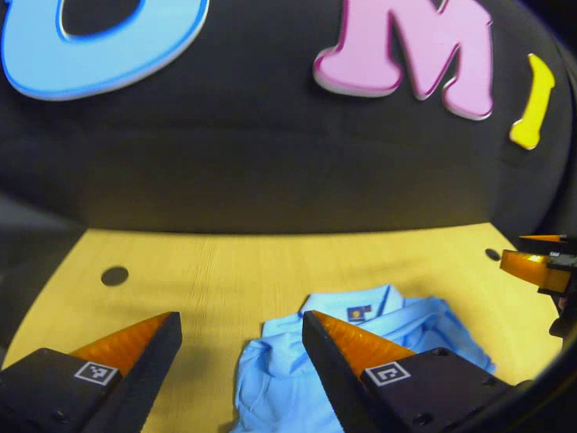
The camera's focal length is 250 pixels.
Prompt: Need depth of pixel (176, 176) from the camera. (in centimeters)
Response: Around 31.8cm.

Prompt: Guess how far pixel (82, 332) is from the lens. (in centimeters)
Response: Around 23.3cm.

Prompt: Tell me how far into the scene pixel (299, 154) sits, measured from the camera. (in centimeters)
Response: Around 31.9cm.

